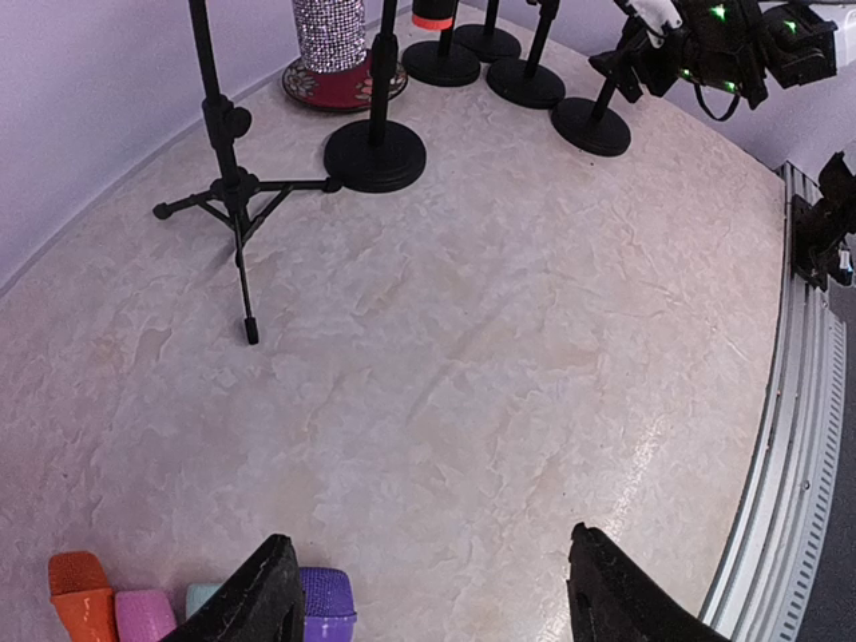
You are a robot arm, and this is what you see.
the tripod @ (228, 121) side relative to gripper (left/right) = left
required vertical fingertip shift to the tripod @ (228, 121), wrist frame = up: 0.09 metres
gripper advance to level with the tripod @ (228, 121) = 0.25 metres
